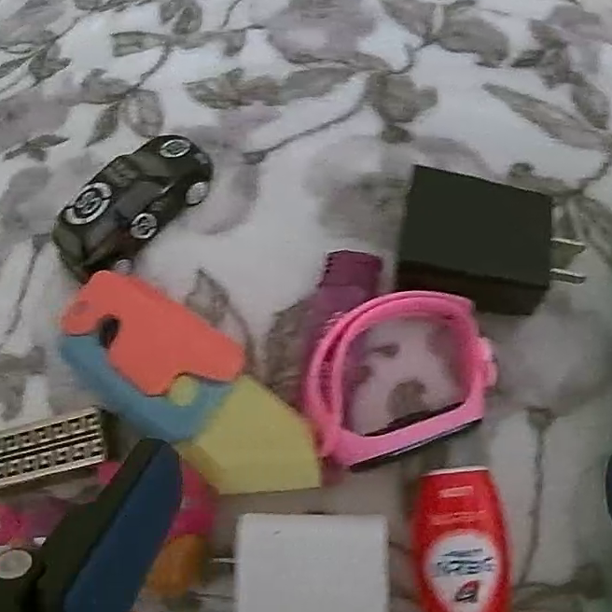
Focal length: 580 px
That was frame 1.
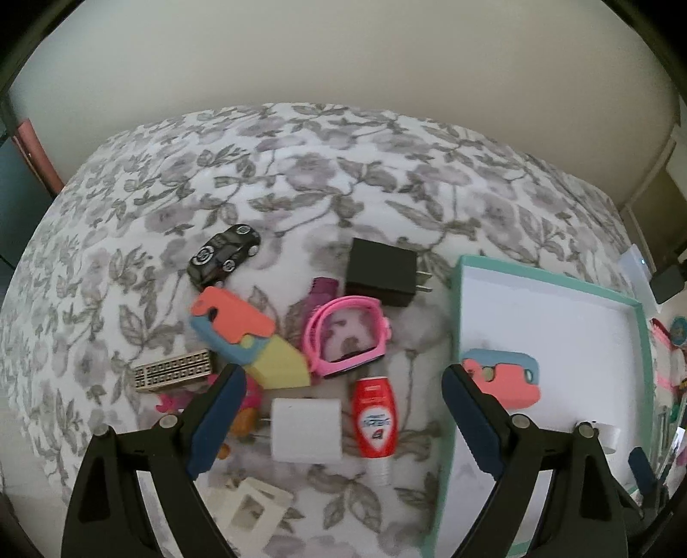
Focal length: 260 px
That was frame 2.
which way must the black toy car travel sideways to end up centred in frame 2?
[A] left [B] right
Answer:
B
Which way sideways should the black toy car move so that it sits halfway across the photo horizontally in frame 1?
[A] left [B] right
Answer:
B
